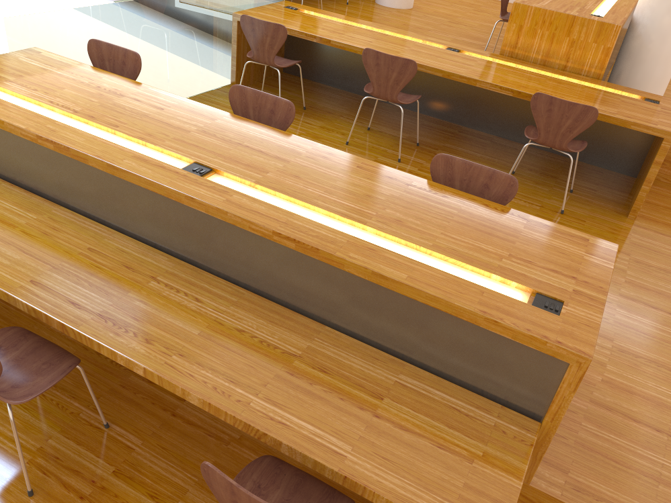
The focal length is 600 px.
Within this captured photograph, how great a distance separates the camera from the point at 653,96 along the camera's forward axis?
13.4 feet

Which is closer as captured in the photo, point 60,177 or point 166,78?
point 60,177

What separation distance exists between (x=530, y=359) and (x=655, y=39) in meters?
3.60

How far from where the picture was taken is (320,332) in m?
2.15

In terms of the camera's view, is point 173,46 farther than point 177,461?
Yes

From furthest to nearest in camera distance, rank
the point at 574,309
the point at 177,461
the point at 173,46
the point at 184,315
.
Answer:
1. the point at 173,46
2. the point at 177,461
3. the point at 184,315
4. the point at 574,309

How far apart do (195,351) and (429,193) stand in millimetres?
1134

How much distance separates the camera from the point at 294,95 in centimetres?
496

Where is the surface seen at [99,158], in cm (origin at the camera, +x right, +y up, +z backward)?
(-93, 37, -236)

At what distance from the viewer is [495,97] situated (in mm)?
4619

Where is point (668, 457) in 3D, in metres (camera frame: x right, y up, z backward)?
(1.25, -0.78, -2.24)

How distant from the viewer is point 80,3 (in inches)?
235

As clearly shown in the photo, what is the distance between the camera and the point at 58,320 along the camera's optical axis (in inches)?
79.9

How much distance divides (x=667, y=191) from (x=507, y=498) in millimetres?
3425

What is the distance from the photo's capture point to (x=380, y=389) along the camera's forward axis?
1953mm

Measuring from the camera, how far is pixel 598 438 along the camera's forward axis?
89.6 inches

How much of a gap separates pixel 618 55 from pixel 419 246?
3.51m

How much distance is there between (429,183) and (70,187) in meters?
1.53

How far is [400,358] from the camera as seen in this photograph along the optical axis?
2.10 m

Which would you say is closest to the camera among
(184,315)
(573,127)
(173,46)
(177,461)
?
(184,315)

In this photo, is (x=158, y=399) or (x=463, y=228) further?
(x=158, y=399)

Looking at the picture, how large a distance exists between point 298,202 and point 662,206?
2.96m

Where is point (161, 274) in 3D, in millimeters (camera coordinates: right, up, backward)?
(-674, -88, -2306)
